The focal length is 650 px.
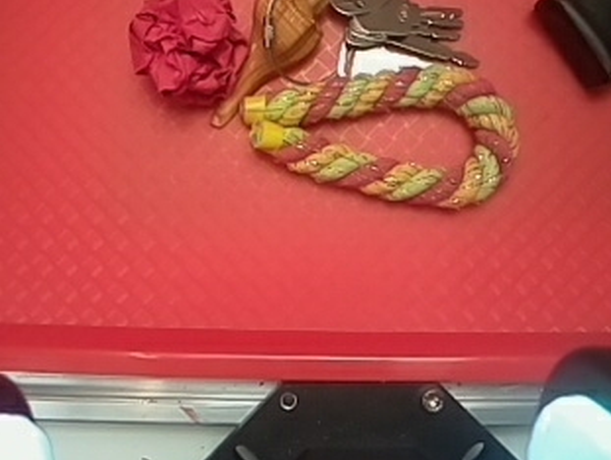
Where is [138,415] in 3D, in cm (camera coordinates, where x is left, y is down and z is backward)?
(7.4, 8.3, -28.9)

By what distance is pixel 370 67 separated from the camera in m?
0.287

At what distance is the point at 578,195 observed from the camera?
0.294 metres

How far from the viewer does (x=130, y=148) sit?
28.8 cm

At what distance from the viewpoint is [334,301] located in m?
0.290

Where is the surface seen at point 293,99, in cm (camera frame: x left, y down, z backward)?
(0.5, -5.6, -27.9)

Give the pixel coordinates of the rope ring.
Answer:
(386, 128)

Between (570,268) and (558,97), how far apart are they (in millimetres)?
77

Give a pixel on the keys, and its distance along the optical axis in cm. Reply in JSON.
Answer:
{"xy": [386, 16], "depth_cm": 28.7}

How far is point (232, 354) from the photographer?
10.86 inches

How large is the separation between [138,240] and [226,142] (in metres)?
0.059

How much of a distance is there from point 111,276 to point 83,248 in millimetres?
18

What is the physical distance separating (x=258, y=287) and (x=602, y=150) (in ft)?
0.547

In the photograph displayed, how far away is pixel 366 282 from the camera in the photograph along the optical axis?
29.0cm

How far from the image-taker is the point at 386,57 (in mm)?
288

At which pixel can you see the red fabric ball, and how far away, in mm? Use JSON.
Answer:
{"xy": [187, 42], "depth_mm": 258}

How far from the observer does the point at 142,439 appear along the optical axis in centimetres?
28.9
